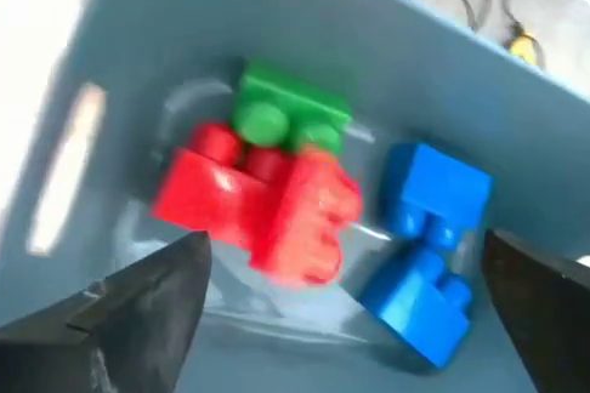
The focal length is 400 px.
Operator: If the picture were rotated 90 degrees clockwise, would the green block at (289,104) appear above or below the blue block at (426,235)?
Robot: above
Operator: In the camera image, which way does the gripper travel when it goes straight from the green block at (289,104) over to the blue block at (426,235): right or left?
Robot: right
